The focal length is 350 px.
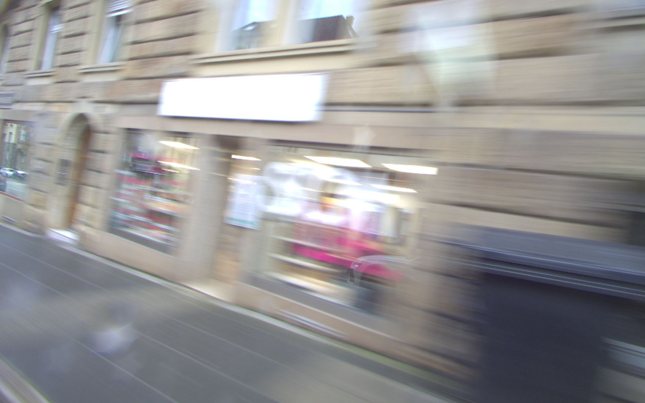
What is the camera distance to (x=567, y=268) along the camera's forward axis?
2.07 metres

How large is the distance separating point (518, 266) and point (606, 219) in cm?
205

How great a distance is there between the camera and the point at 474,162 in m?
3.48

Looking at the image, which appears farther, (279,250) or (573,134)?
(279,250)

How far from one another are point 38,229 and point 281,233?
21.6ft

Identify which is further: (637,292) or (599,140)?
(599,140)

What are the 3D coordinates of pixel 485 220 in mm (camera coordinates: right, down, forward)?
(1554, 179, 3334)

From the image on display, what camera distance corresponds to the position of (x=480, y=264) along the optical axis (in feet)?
7.50

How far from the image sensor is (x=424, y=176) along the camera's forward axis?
3650mm

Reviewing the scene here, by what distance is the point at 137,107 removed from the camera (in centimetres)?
663

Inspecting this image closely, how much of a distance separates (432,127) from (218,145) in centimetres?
345

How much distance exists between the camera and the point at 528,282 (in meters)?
2.17

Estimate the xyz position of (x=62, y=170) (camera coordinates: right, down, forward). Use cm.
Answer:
(-607, -69, 818)

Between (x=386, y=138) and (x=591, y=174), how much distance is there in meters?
1.90

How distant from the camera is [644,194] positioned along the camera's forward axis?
3154 mm

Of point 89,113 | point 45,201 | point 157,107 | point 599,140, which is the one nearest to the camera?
point 599,140

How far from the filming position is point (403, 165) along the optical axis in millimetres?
4864

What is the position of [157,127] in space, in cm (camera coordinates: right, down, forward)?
(-286, -123, 609)

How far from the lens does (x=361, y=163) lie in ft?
17.7

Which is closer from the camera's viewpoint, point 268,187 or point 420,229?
point 420,229

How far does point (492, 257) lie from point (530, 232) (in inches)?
45.6

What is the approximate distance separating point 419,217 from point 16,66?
39.7ft

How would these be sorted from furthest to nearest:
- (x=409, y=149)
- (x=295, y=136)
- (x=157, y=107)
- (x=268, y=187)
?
(x=157, y=107)
(x=268, y=187)
(x=295, y=136)
(x=409, y=149)
